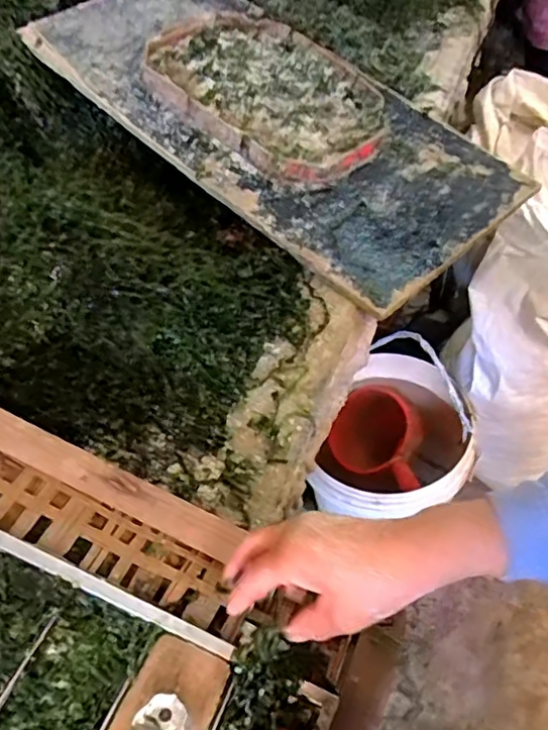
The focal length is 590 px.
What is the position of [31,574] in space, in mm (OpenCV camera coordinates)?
(-166, 143, 409)

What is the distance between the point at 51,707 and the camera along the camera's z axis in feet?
1.226

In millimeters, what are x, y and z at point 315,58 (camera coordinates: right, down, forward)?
(64, -466, 918)

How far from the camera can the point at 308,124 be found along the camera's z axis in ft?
2.727

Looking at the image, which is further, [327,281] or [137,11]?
[137,11]

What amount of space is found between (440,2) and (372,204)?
79.0cm

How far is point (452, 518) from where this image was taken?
33.3 centimetres

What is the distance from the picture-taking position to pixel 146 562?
0.453 meters

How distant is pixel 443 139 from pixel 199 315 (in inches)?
18.66

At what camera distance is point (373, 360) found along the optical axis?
118.1 cm

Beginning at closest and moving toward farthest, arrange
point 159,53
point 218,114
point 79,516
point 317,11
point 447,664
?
point 79,516 → point 218,114 → point 159,53 → point 317,11 → point 447,664

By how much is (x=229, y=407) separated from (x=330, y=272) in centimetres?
20.7

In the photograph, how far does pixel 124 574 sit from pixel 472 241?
1.872 ft

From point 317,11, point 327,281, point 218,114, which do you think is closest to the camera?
point 327,281

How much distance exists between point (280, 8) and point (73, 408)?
2.538 feet

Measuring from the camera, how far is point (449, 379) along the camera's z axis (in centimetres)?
102.9

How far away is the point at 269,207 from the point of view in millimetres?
743

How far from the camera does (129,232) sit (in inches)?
26.02

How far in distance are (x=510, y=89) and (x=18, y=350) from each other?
1161 millimetres

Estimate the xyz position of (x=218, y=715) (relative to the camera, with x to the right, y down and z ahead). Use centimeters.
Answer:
(-3.6, 23.0, 38.4)

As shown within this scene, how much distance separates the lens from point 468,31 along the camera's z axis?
3.892 feet

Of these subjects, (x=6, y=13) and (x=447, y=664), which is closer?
(x=6, y=13)

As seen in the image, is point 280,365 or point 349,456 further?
point 349,456
